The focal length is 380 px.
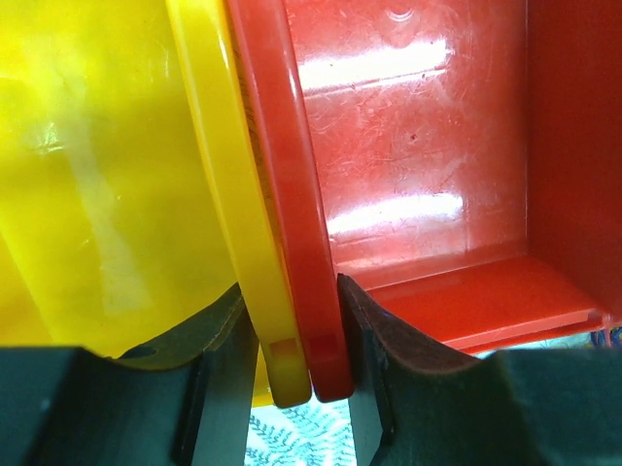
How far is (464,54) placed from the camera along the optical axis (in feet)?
0.48

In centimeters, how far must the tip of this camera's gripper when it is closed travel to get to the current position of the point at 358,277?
3.8

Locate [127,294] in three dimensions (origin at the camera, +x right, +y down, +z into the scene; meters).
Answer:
(-0.076, 0.025, 0.163)

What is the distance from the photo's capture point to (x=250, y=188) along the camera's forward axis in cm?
7.9

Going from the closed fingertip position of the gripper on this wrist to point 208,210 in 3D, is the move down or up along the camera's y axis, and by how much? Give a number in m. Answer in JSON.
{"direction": "up", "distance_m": 0.029}

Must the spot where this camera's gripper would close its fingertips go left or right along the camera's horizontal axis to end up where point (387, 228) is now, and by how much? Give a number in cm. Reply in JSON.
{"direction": "right", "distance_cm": 3.9}

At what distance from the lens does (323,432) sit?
0.20 metres

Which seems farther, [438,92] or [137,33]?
[438,92]

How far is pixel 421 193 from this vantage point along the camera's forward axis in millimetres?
165

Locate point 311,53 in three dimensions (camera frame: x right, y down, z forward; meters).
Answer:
(0.003, -0.067, 0.139)

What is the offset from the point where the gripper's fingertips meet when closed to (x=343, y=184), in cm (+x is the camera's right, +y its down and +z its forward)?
(1.8, -3.9, 1.0)

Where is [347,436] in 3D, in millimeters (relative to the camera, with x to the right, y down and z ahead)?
(24, 108, 205)

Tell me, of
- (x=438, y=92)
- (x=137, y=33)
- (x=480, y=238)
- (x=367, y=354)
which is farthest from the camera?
(x=480, y=238)

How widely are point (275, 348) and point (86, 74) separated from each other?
0.12 metres

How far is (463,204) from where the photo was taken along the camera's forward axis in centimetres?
16.8

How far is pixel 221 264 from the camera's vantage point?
163 mm

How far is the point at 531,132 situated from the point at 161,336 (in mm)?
161

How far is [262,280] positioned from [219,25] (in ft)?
0.17

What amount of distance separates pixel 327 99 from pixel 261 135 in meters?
0.08

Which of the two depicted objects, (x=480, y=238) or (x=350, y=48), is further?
(x=480, y=238)

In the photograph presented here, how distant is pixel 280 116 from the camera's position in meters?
0.08

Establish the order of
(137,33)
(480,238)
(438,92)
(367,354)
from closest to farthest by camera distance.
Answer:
1. (367,354)
2. (137,33)
3. (438,92)
4. (480,238)

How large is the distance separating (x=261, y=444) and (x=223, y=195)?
17.0 centimetres

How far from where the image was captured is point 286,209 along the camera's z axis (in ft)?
0.28

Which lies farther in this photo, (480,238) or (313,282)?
(480,238)

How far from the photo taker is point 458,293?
171mm

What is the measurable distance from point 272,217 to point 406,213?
9.8 cm
